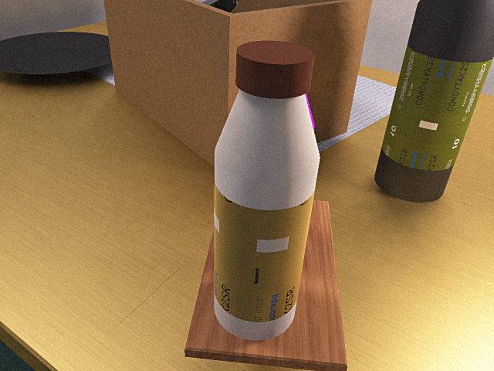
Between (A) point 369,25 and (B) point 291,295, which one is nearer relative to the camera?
(B) point 291,295

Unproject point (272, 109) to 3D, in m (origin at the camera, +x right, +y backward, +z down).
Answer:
(0.010, -0.163, -0.029)

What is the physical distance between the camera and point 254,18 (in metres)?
0.400

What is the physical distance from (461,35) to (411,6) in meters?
0.693

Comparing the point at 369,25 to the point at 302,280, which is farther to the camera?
the point at 369,25

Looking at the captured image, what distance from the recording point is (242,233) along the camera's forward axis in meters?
0.188

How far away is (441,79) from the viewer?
15.03 inches

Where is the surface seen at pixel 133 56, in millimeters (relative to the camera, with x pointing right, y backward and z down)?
(-152, -574, -173)

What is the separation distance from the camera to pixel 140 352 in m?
0.292

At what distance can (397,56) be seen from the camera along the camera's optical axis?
1031 millimetres

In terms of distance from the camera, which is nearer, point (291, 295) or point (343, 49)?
point (291, 295)

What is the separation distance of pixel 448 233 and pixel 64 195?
0.383 m

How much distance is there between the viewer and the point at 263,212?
179 millimetres

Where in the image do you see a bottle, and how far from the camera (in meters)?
(264, 190), 0.173 meters

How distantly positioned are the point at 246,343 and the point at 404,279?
0.189m

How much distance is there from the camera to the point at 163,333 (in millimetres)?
305

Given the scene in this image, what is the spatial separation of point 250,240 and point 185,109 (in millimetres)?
344

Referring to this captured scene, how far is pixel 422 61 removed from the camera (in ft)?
1.265
